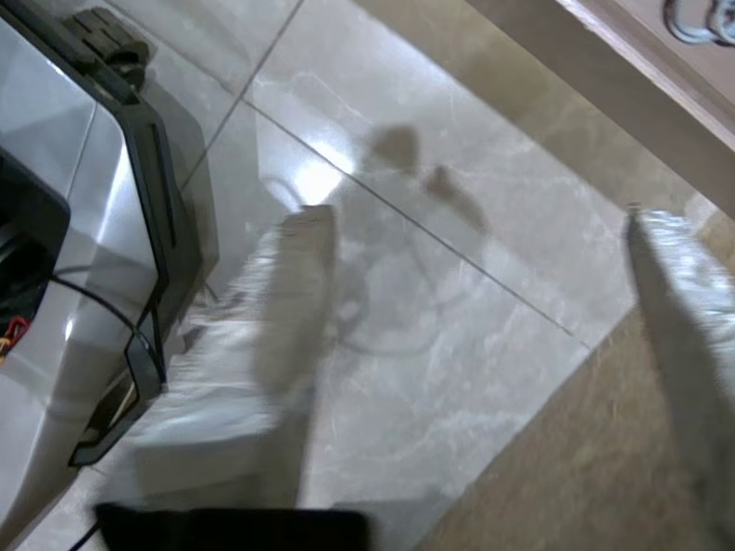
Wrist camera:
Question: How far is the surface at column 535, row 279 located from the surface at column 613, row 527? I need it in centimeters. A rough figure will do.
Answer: approximately 30 centimetres

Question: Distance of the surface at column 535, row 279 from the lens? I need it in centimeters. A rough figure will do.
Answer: approximately 74 centimetres

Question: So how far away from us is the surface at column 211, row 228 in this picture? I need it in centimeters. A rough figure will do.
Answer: approximately 77 centimetres

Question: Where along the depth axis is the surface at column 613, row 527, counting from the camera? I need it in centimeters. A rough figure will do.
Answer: approximately 59 centimetres

